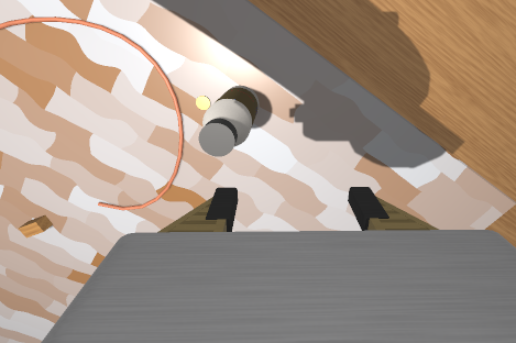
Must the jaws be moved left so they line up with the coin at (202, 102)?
Yes.

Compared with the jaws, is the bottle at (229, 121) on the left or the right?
To line up with the bottle at (229, 121), the gripper must shift left.

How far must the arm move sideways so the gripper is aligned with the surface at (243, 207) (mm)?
I need to move sideways to line up with the surface at (243, 207), and the move is 52 millimeters to the left.

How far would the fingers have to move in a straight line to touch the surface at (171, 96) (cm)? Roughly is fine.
Measured at the fingertips, my distance to the surface at (171, 96) is 27 centimeters.

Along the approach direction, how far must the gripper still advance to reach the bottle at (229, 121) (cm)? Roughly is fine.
Counting only the direction the gripper points, the bottle at (229, 121) is ahead of the jaw tips by 12 centimeters.

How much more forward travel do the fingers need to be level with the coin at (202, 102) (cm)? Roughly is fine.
The axial distance from the jaws to the coin at (202, 102) is 23 centimeters.

